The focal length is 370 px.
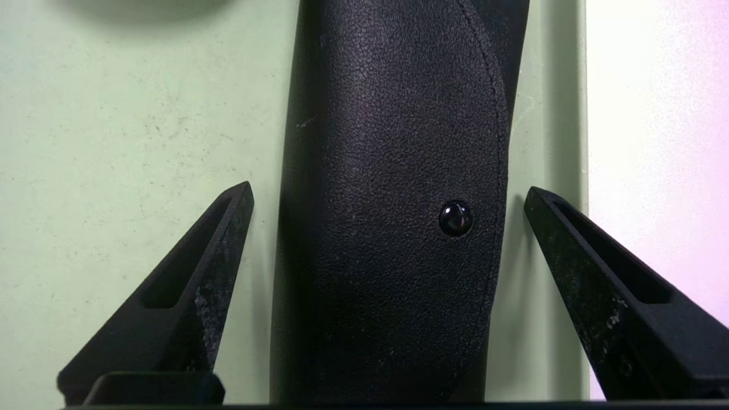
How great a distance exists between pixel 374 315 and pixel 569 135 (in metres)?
0.093

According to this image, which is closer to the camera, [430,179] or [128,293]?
[430,179]

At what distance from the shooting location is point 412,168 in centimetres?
10.0

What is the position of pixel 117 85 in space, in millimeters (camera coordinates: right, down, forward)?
(-94, -47, 139)

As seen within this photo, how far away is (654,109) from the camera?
0.427 feet

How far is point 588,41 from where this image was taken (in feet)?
0.427

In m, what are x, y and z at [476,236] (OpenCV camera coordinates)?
(0.032, 0.008, 0.104)

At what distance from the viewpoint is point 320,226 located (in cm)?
10.2

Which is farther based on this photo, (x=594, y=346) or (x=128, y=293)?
(x=128, y=293)

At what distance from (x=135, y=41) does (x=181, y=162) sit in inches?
1.93

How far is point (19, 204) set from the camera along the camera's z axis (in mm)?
144

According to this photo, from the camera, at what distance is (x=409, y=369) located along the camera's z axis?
0.105 m

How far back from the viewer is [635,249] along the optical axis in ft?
0.437

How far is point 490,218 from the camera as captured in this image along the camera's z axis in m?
0.105

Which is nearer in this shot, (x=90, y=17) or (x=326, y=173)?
(x=326, y=173)

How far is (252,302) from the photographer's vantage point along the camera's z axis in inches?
5.52

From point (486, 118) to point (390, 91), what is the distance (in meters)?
0.028

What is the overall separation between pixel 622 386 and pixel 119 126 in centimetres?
17.6

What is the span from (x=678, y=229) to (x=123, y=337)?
17.2cm

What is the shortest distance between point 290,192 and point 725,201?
15.3 centimetres

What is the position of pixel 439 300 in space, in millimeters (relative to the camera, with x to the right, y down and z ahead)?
(22, 27, 105)
